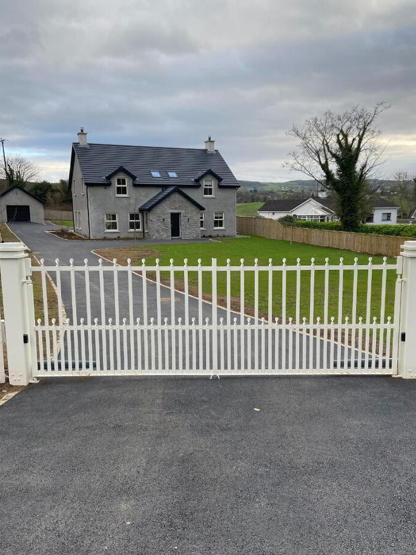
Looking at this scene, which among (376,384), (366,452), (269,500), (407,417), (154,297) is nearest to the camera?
(269,500)

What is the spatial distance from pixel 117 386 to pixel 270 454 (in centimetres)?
265

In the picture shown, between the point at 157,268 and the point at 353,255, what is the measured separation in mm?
23679

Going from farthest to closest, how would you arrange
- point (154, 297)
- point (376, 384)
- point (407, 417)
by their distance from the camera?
point (154, 297)
point (376, 384)
point (407, 417)

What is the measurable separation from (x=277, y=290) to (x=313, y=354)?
24.3 feet

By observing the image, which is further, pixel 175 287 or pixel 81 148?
pixel 81 148

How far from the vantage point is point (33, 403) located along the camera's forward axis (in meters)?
5.88

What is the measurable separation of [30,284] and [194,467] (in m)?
3.54

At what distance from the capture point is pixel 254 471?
13.7ft

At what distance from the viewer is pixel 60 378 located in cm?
679

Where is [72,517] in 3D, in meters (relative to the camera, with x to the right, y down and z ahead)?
(-1.03, 1.82, 3.56)

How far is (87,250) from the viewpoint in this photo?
30178 mm

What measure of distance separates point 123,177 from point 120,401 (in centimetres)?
3580

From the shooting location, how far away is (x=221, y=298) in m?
14.0

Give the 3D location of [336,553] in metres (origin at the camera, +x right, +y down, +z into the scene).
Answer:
(0.87, 1.86, 3.12)

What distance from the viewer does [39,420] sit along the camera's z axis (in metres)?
5.36

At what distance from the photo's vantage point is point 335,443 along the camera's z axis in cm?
471

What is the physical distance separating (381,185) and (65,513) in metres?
44.3

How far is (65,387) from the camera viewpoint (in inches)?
252

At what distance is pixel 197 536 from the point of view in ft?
10.9

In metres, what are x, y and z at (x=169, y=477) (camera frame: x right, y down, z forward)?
(-0.34, 1.76, 4.11)

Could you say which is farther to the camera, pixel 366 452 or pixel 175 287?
pixel 175 287

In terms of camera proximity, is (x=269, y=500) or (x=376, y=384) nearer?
(x=269, y=500)
